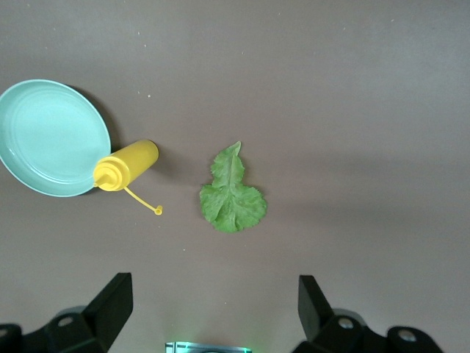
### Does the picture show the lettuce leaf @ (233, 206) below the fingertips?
No.

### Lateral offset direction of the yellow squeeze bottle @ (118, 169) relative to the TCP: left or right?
Left.

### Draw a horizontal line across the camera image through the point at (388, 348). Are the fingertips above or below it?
Above.

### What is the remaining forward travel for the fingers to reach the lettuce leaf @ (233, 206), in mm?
~355 mm.

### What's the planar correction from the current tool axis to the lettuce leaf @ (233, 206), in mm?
Right: 9 mm, then down: 34 mm.

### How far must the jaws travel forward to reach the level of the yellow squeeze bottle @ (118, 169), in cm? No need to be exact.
~20 cm.

